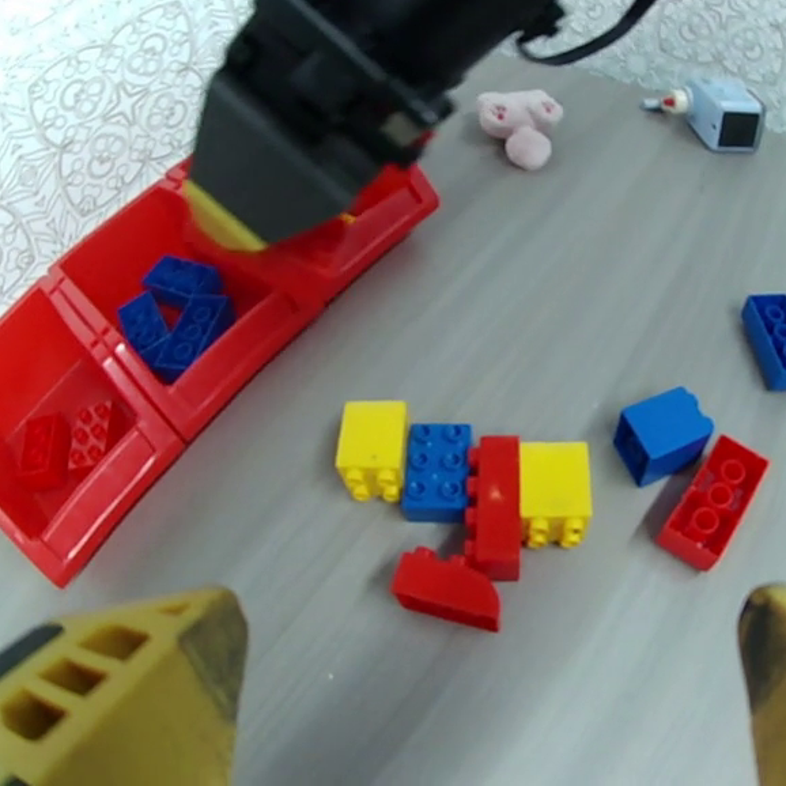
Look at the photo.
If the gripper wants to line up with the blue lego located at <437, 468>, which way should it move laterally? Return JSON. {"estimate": "left"}
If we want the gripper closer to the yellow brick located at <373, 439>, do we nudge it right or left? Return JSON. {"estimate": "left"}
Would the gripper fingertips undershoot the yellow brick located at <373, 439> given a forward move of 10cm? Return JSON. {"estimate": true}
